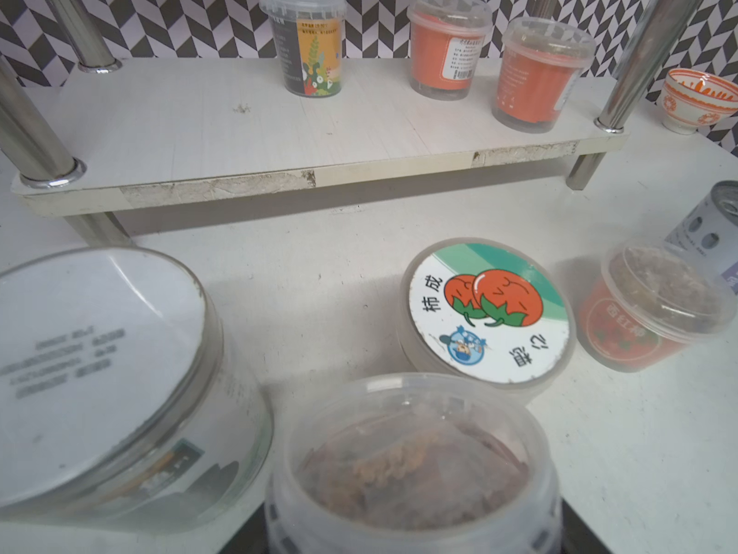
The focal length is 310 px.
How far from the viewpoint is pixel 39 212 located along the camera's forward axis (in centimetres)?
21.1

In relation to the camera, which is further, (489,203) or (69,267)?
(489,203)

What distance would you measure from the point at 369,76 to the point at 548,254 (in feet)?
0.847

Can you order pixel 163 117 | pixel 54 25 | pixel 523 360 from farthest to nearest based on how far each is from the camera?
pixel 54 25 → pixel 163 117 → pixel 523 360

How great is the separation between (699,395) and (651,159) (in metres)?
0.359

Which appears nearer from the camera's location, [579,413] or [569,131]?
[579,413]

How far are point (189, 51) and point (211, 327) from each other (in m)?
0.485

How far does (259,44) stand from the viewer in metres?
0.467

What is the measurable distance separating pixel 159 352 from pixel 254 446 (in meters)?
0.072

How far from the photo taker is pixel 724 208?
21.0 centimetres

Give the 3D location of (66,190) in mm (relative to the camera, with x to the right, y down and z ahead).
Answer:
(-178, -47, 207)

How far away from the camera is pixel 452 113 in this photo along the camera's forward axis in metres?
0.306

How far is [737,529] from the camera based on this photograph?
0.489 ft

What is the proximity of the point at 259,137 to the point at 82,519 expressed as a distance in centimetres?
23.2

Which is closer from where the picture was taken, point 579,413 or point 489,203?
point 579,413

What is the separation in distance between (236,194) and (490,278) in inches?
7.20

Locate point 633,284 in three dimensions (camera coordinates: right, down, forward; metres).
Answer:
(0.167, 0.004, 0.181)

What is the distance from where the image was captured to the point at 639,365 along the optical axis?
0.197m

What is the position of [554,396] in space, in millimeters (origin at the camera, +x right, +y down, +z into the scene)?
(128, 77, 198)

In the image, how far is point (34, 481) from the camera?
85 millimetres

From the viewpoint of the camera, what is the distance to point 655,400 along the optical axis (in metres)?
0.197

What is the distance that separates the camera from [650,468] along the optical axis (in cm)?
17.0

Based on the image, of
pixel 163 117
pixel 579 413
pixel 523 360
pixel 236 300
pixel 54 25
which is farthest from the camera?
pixel 54 25
